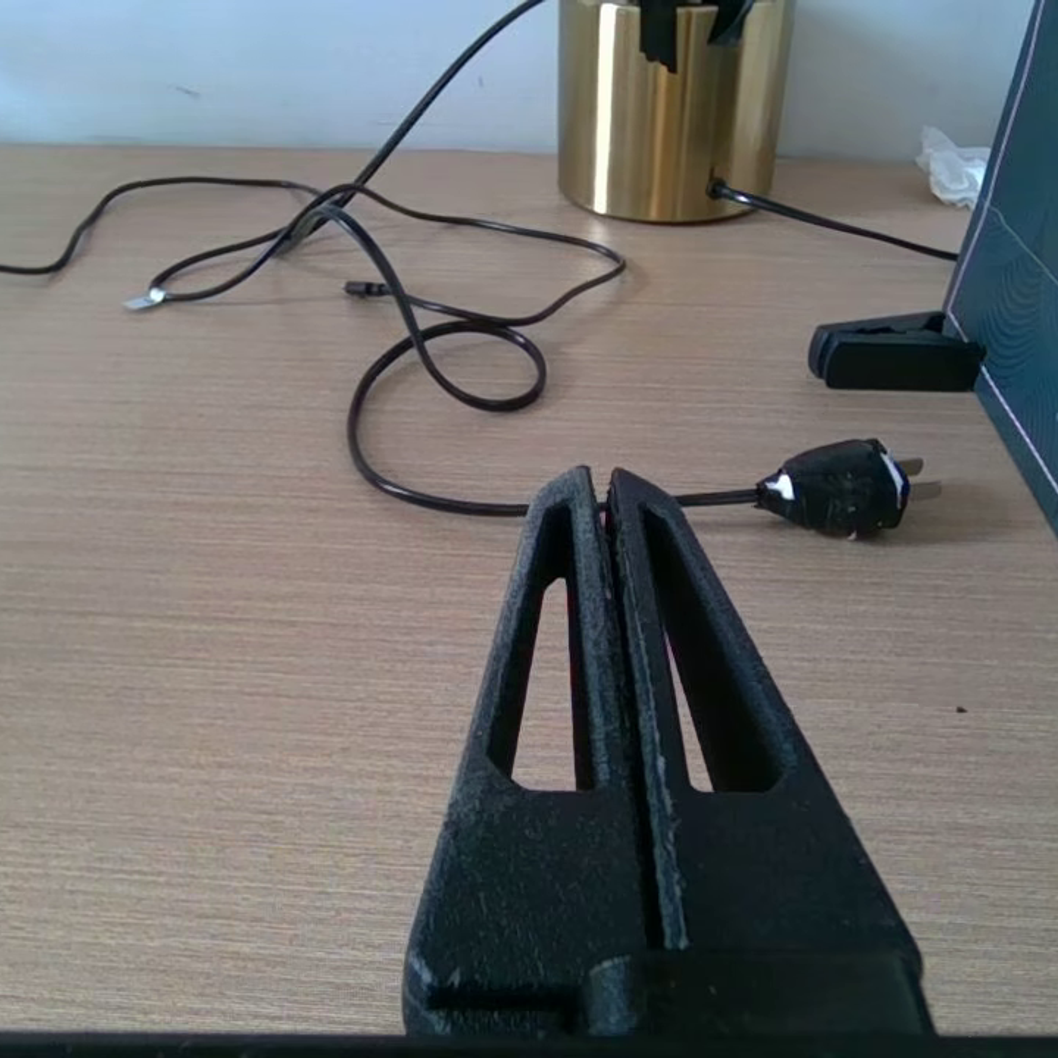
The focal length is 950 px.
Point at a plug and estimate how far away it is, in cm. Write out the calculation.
Pixel: (833, 490)
Edge pixels: (766, 509), (916, 475)
Size in the image = √((916 − 766)² + (509 − 475)²) = 154 px
True size ≈ 4.9 cm
Depth = focal length × true size ÷ size in the image = 950 × 4.9 ÷ 154 = 30.2 cm
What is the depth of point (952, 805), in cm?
22.7
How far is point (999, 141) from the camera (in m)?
0.35
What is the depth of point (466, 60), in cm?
54.9
